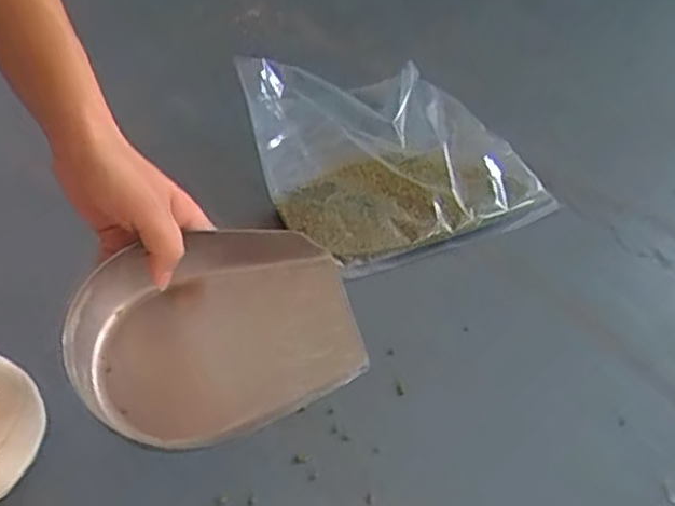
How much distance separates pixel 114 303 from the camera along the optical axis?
0.442m

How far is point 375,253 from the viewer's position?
64.0cm

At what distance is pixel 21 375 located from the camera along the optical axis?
1.550 ft

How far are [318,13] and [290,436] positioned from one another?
3.469ft

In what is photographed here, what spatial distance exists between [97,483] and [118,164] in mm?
207

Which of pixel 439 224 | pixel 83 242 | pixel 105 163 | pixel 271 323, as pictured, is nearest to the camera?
pixel 105 163

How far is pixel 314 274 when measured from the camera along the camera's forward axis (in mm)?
456

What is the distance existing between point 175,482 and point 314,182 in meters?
0.326

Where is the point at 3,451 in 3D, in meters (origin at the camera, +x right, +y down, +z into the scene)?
(-0.197, 0.117, 0.425)

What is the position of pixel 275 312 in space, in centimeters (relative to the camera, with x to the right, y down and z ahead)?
(-4.0, 3.8, 46.3)

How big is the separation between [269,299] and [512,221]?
1.143 feet

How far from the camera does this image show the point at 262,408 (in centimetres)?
45.7

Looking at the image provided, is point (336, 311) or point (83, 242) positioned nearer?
point (336, 311)

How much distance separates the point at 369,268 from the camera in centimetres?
64.9

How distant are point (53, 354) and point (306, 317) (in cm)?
21.1

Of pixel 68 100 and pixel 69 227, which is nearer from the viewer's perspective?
pixel 68 100

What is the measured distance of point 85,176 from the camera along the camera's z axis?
16.97 inches

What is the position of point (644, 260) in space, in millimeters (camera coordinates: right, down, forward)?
(304, 7, 721)

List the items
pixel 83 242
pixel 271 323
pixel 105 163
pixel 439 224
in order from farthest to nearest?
pixel 439 224 → pixel 83 242 → pixel 271 323 → pixel 105 163

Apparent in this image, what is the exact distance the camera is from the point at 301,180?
697 mm

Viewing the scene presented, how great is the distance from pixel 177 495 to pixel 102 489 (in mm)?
48

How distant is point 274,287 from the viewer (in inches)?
18.42

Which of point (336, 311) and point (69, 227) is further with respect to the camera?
point (69, 227)
